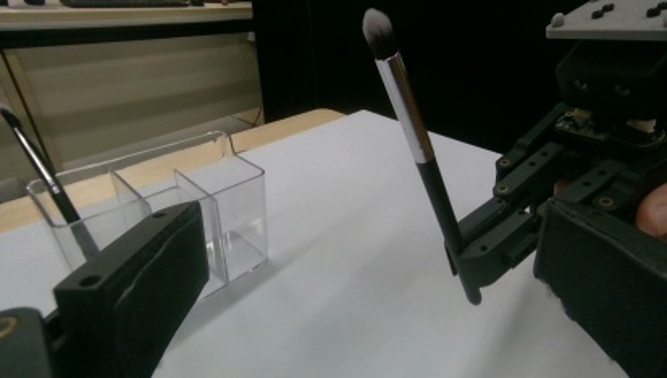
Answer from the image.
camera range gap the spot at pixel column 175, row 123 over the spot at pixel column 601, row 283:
4.9 ft
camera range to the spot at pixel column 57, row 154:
4.1 ft
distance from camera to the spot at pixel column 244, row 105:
6.0 ft
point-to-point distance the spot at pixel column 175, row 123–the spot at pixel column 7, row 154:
1.9 ft
